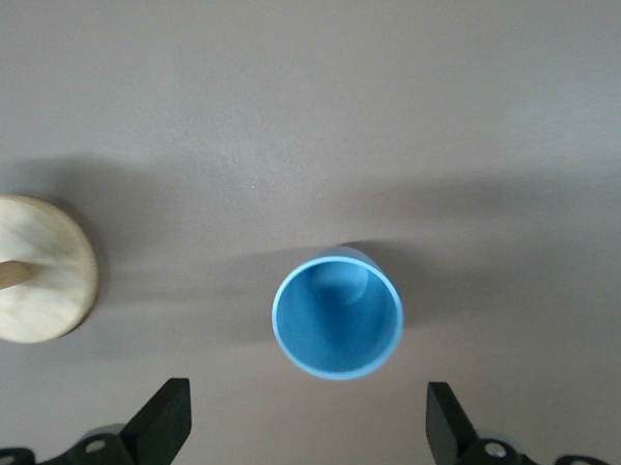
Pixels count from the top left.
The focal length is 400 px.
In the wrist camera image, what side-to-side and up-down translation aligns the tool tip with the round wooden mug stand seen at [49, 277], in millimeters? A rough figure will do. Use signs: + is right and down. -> -234, -26
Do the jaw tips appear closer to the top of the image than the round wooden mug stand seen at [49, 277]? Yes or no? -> no
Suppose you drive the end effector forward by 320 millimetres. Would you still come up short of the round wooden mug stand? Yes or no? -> no
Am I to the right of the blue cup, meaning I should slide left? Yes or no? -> no
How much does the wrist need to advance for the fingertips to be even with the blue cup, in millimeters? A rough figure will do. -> 180
